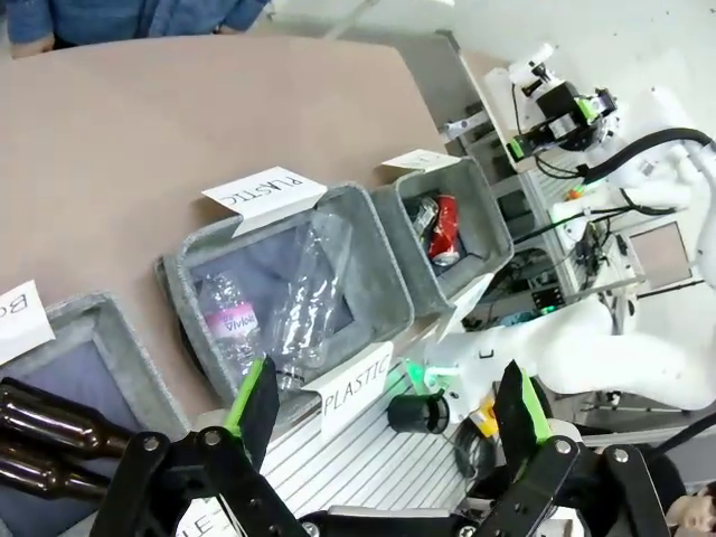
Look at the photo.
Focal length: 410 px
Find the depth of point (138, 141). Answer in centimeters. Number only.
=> 45.3
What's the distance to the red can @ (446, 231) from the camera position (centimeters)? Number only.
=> 75.2
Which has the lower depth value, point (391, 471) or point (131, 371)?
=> point (131, 371)
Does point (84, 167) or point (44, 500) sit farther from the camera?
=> point (84, 167)
